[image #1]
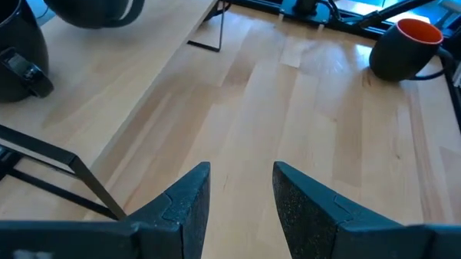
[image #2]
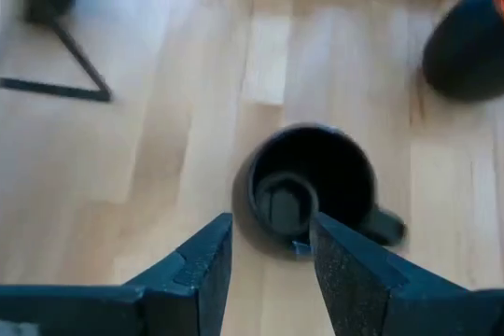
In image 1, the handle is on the left.
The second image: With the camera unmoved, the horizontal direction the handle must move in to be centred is left.
